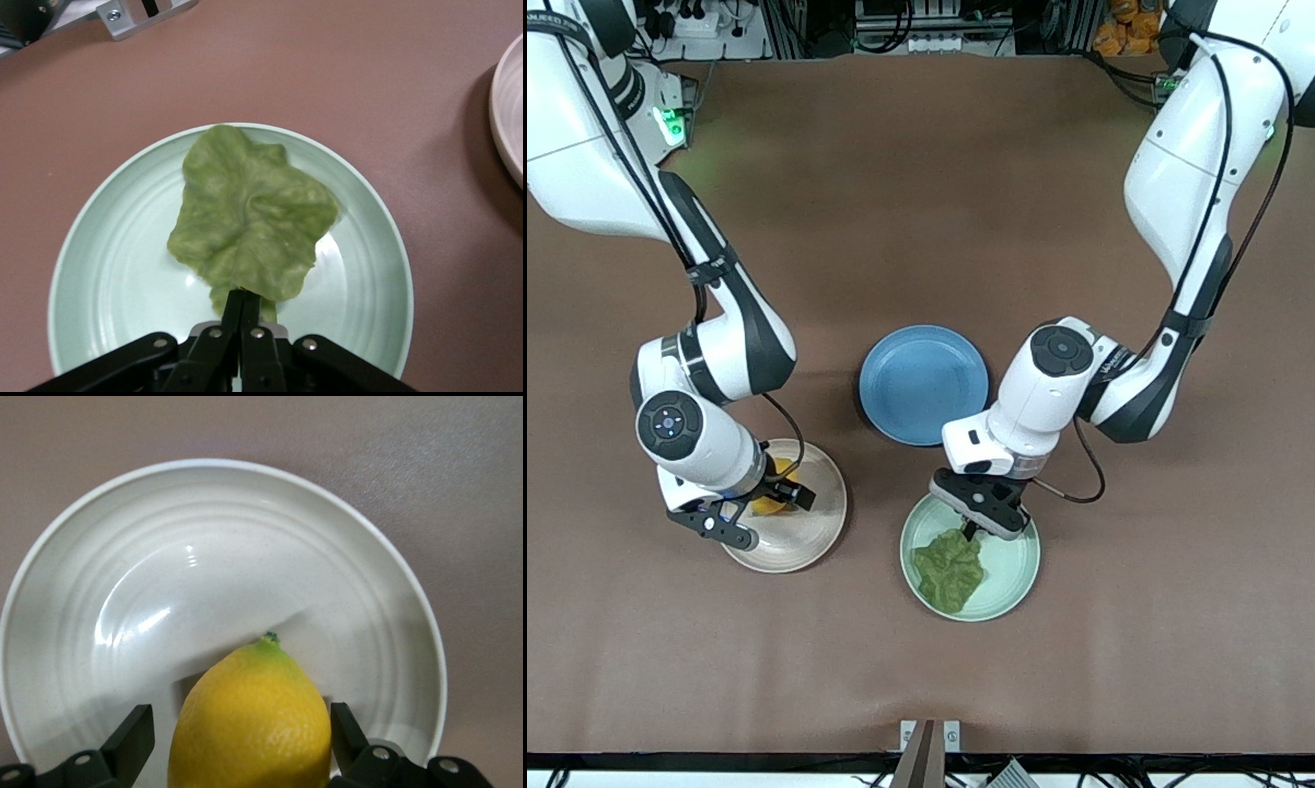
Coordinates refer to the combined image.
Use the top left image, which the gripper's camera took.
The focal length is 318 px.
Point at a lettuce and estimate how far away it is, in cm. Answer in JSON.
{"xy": [249, 221], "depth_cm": 17.4}
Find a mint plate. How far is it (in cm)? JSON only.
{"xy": [107, 278], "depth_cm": 18.8}
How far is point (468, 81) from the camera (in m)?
0.246
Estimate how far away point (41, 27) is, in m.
0.278
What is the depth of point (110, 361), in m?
0.100
